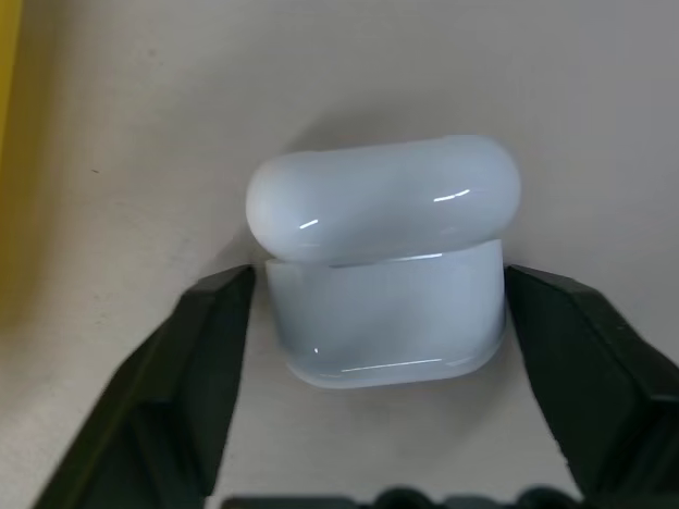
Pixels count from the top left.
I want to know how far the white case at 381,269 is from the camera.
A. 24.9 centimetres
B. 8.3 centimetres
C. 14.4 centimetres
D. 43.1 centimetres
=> B. 8.3 centimetres
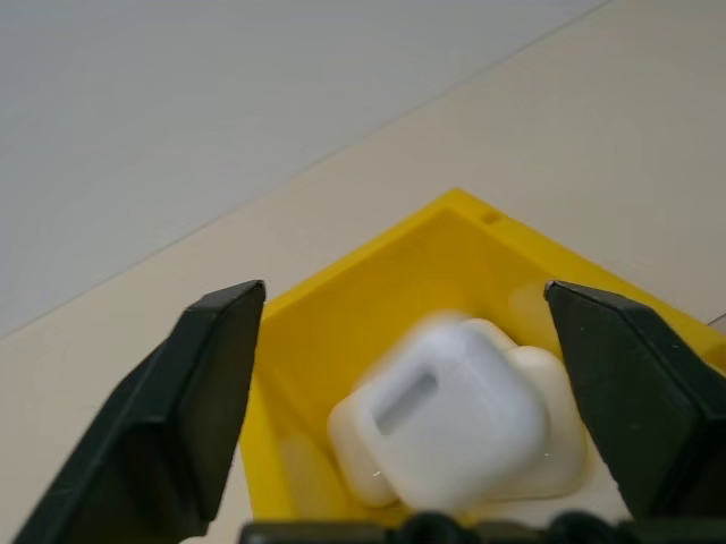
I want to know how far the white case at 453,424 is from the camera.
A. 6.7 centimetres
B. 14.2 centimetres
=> B. 14.2 centimetres
